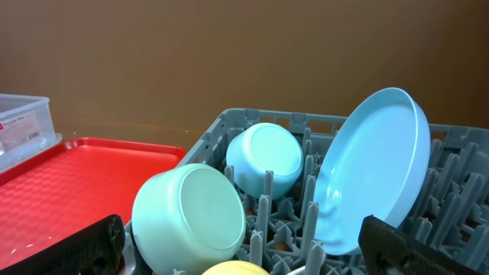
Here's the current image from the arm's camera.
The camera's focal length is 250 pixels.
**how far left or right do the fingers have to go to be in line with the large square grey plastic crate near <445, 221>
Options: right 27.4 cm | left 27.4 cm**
right 27.4 cm

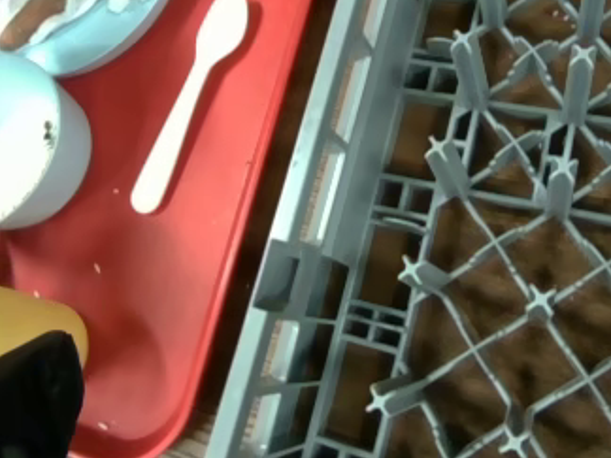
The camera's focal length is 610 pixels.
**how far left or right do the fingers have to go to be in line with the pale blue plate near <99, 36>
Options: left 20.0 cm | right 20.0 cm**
left 20.0 cm

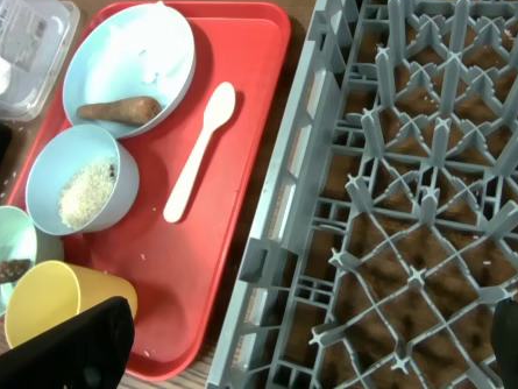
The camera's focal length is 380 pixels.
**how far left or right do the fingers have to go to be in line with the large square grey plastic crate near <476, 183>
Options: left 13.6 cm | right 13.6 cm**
right 13.6 cm

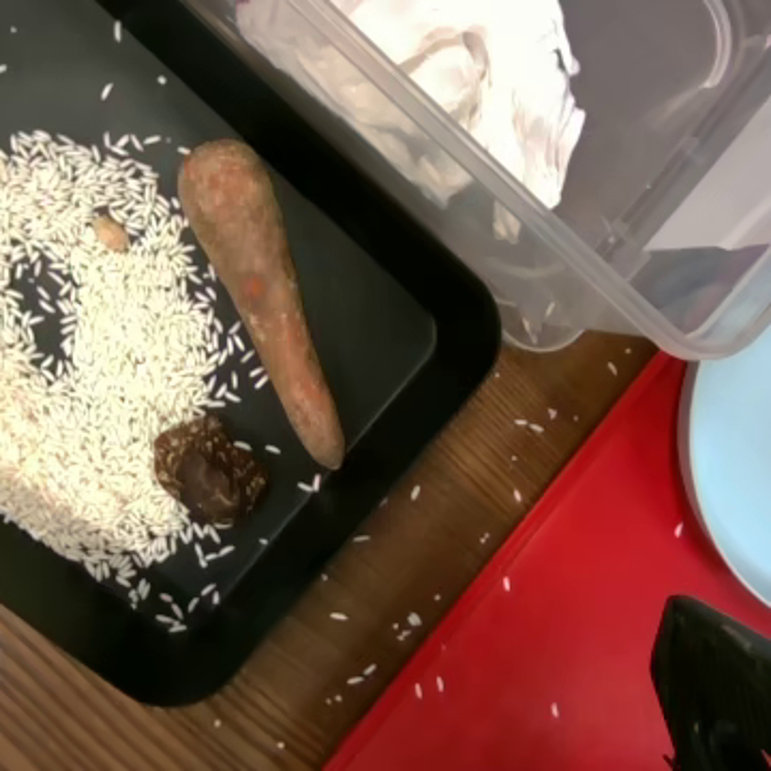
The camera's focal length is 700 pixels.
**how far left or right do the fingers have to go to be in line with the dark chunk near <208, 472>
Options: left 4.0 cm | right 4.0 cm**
left 4.0 cm

